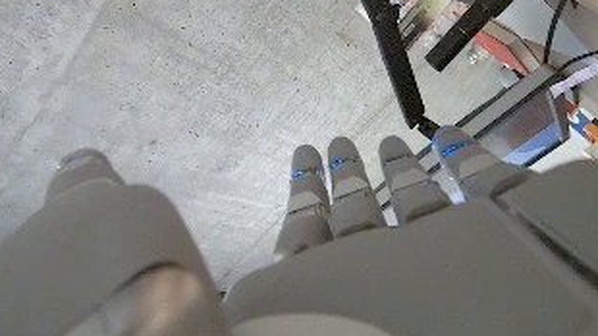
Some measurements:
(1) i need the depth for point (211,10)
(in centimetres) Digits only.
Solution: 102.5
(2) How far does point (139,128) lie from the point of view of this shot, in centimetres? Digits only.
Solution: 117.3
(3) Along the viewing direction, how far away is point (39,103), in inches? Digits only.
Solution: 37.7
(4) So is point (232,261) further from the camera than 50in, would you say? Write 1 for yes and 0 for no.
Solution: 1
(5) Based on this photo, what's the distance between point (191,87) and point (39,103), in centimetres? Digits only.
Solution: 38.4
